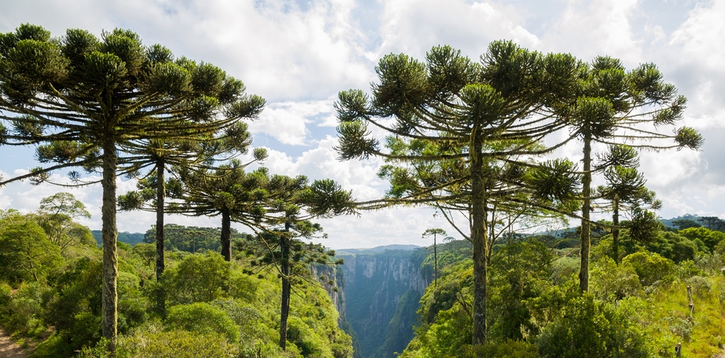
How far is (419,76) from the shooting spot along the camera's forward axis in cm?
630

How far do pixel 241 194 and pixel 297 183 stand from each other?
437 cm

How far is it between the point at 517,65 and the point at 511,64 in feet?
0.37

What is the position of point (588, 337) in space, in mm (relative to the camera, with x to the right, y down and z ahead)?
(4337, 3050, 6262)

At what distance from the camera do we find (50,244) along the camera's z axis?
57.6 ft

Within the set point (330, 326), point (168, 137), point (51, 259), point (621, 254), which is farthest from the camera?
point (330, 326)

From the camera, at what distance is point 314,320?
35719 mm

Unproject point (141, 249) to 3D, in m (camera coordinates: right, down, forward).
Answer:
(-23.56, 7.52, 34.75)

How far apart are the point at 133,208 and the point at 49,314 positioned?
14.1 feet

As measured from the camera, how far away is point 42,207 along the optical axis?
2761 centimetres

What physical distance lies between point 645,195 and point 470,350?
21.9ft

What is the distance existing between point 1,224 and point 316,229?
19.7m

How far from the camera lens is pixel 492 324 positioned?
991 centimetres

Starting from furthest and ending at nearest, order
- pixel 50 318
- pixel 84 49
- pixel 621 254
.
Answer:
pixel 621 254 → pixel 50 318 → pixel 84 49

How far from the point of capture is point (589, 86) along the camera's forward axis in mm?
6730

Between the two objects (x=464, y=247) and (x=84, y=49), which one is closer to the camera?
(x=84, y=49)

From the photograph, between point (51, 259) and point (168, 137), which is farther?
point (51, 259)

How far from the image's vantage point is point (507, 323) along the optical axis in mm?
8867

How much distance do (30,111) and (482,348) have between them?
9.89m

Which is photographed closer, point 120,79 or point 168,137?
point 120,79

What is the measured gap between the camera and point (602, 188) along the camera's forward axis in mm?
8023

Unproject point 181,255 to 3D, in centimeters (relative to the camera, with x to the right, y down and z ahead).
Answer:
(-2410, 1013, 4344)

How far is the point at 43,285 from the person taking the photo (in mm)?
14711
